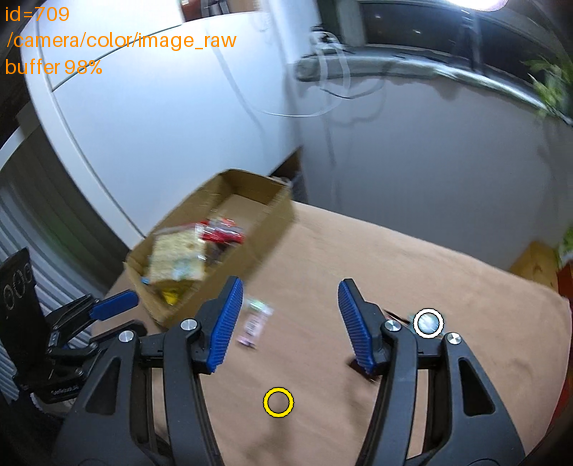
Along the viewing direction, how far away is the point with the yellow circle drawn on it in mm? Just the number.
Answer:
179
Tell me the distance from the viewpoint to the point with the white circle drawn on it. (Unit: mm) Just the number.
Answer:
195
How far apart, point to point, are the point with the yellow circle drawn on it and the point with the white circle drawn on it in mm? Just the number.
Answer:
186
